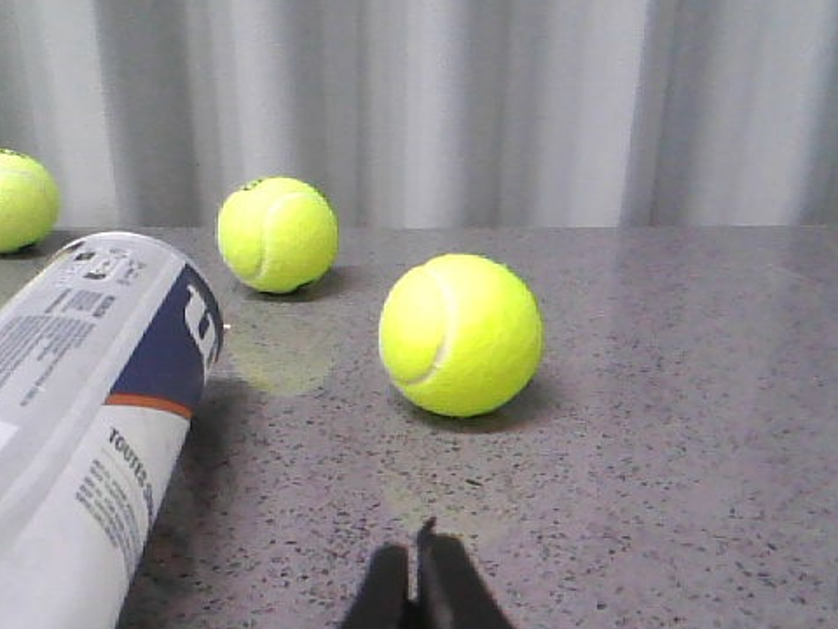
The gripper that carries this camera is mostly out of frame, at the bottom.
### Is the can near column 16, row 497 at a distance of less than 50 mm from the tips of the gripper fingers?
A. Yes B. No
B

